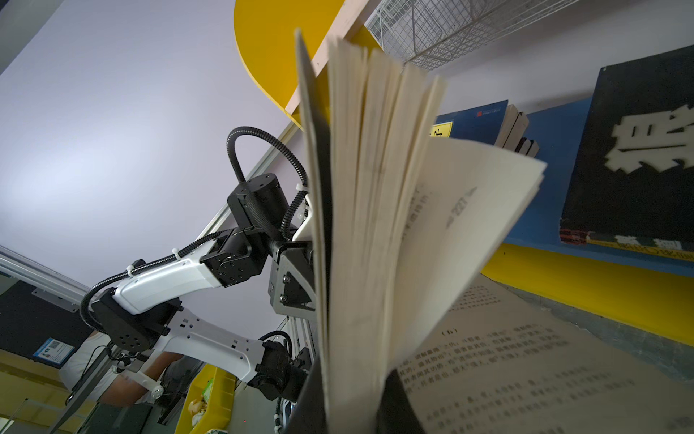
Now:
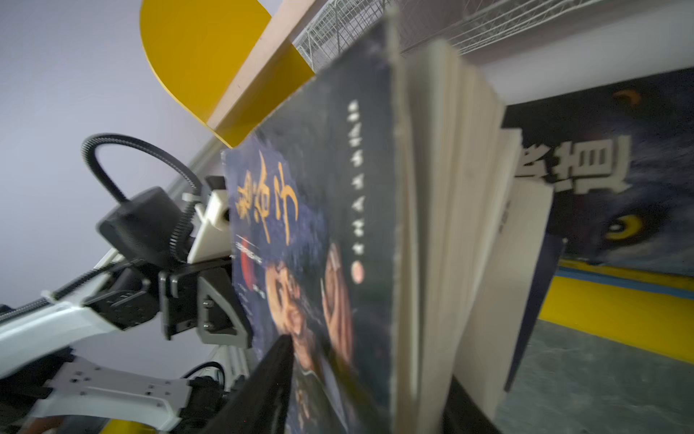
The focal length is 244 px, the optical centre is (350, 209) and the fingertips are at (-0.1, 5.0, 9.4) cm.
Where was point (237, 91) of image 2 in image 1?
[316, 68]
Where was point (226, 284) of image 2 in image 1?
[304, 266]
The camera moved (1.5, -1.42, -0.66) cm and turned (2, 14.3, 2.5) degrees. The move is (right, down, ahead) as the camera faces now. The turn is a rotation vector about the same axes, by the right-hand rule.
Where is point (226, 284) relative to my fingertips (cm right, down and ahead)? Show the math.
Same point in image 1: (304, 266)
Lens distortion: small, but non-square pixels can throw off triangulation
Depth by eye ≈ 22.6 cm
Right of the camera ≈ -11.5 cm
Down from the camera ≈ 6.5 cm
Offset = (right, down, depth) − fingertips = (-11.5, 6.5, 22.6) − (-0.1, 5.0, 9.4) = (-11.4, 1.5, 13.2) cm
Would the fingertips close on that exact spot? no
